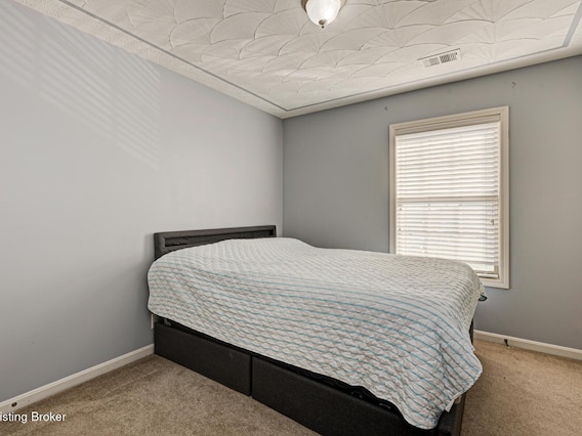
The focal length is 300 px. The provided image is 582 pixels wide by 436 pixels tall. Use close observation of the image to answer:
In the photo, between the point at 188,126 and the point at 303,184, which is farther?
the point at 303,184

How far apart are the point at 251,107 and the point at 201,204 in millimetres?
1392

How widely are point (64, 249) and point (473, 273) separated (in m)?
2.85

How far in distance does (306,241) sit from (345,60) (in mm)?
2144

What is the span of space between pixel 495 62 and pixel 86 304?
3.73m

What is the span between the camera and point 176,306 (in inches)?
88.0

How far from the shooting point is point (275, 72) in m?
2.72

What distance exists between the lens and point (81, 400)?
6.09 ft

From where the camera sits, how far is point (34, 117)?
1831mm

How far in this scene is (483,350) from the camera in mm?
2685

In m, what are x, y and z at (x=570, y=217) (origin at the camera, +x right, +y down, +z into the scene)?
(2.27, 0.00, 2.57)

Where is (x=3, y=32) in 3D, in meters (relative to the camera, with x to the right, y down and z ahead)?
(-1.66, -1.07, 1.70)

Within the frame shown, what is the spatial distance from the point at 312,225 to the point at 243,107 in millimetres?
1640

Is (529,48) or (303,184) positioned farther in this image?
(303,184)

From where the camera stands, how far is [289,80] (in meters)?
2.90

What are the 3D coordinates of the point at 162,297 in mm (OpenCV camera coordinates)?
(-997, 614, 2315)

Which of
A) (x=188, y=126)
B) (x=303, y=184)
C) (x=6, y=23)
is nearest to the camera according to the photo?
(x=6, y=23)

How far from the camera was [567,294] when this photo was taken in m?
2.60

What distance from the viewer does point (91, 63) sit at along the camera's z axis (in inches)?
82.5

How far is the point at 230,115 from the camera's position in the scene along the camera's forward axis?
3.28m

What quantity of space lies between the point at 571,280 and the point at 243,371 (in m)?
2.71

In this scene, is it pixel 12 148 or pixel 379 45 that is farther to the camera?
pixel 379 45

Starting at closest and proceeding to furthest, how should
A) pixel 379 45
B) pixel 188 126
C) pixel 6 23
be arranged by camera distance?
1. pixel 6 23
2. pixel 379 45
3. pixel 188 126
